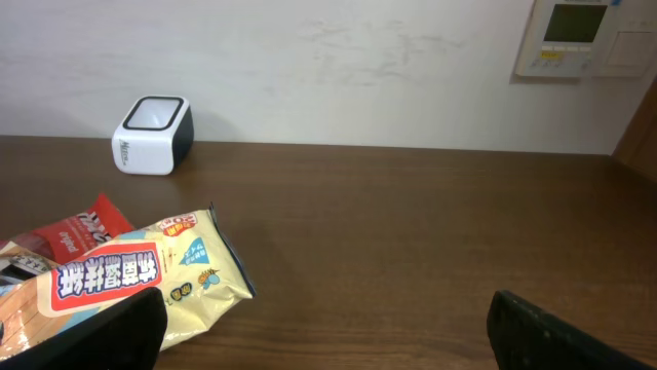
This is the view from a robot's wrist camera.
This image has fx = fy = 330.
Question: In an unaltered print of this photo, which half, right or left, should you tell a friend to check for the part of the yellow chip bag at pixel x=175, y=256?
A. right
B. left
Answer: B.

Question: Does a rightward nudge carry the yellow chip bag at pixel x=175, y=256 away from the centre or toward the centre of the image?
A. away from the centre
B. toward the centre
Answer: B.

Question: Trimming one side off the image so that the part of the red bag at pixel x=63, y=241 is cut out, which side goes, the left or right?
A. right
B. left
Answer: B.

